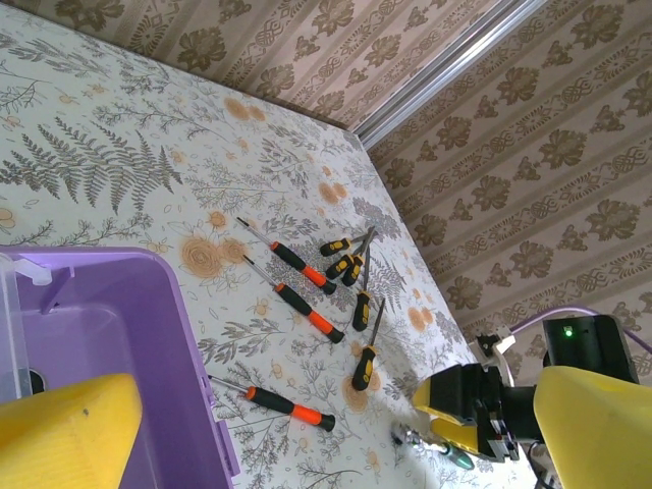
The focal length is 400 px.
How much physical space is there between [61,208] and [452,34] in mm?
694

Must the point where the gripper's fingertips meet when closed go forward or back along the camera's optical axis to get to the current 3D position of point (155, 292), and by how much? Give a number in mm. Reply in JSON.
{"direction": "forward", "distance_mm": 170}

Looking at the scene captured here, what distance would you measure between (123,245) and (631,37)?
2.477 ft

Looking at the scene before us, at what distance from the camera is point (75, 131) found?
34.9 cm

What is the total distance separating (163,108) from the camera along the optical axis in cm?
44.7

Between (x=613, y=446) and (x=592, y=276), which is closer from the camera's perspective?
(x=613, y=446)

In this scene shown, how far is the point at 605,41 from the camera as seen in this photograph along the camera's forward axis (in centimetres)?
61.9

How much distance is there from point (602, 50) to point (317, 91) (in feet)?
1.519

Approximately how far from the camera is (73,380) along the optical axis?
253mm

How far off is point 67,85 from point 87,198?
0.421 feet

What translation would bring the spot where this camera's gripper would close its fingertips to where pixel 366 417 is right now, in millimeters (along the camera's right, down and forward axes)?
(38, 153, 336)

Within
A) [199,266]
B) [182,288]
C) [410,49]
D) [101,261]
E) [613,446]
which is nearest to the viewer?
[613,446]

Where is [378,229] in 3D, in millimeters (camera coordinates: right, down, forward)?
(84, -26, 682)

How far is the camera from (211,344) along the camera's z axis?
0.339 metres

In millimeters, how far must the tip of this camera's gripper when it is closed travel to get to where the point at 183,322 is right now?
181

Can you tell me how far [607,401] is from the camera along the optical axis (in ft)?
0.234

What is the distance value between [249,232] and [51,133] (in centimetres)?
20.1

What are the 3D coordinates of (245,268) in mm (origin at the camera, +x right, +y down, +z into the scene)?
(-88, 24, 413)

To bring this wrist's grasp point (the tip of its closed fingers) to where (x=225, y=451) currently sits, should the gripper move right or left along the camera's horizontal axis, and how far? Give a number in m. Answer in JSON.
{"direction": "left", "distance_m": 0.062}

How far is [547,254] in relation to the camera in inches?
26.50

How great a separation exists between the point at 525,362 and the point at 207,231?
0.594 m

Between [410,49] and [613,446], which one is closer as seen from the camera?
[613,446]

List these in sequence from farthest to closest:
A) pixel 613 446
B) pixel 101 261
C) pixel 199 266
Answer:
1. pixel 199 266
2. pixel 101 261
3. pixel 613 446

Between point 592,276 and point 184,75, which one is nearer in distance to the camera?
point 184,75

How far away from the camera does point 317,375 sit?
40.9 centimetres

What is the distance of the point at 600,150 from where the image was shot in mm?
625

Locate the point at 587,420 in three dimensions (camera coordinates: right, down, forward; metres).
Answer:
(0.049, 0.034, 0.075)
